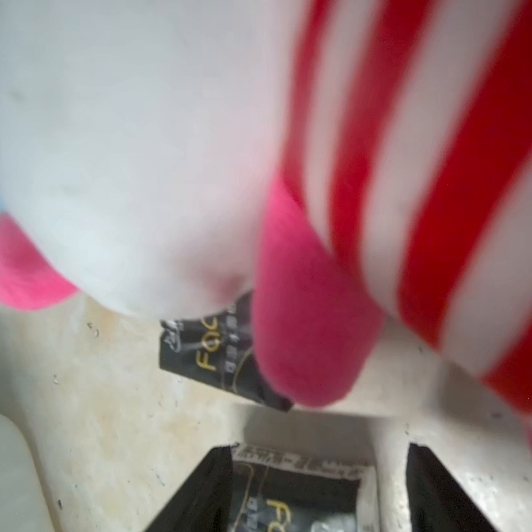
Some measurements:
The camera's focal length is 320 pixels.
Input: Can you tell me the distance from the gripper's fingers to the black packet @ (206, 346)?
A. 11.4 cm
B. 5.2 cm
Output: B. 5.2 cm
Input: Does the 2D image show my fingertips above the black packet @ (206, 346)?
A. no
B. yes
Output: A. no
